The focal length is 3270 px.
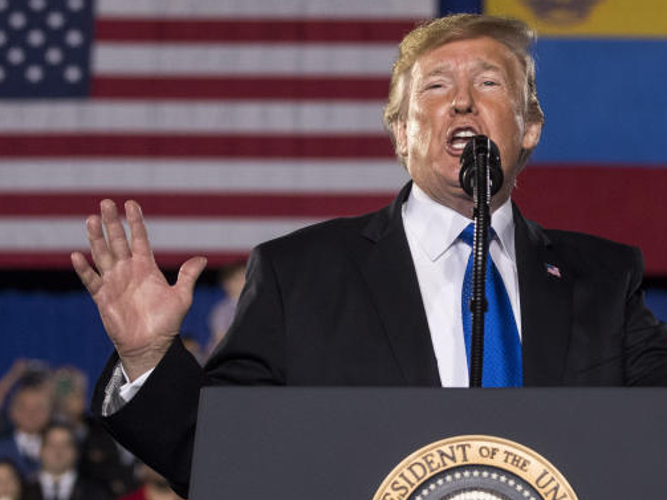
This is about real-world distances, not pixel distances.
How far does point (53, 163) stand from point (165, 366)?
55.3ft

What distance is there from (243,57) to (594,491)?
1775 centimetres

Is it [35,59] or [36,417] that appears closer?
[36,417]

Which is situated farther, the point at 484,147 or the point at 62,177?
the point at 62,177

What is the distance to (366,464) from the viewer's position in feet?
8.89

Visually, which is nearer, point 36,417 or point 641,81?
point 36,417

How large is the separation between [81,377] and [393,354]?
13058 mm

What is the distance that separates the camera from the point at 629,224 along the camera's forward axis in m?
20.4

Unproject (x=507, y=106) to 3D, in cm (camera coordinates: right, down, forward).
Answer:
(22, -18, 405)

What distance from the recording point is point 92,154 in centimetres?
2014

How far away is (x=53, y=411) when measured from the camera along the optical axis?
50.6 feet

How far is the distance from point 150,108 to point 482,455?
58.0ft

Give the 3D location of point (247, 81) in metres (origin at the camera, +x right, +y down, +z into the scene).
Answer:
(-0.53, -1.04, 20.33)

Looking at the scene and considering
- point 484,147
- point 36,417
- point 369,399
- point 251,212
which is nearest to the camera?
point 369,399

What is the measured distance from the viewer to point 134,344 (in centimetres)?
337

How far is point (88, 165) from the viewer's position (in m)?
20.1

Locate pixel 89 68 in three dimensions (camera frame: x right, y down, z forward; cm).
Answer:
(-152, -113, 2045)

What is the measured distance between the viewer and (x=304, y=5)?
20376 mm

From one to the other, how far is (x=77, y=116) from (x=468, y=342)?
661 inches

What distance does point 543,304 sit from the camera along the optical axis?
12.2 ft

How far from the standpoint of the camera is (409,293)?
3667mm

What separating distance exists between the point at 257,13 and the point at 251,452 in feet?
58.2

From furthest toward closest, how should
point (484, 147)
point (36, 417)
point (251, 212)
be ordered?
point (251, 212), point (36, 417), point (484, 147)
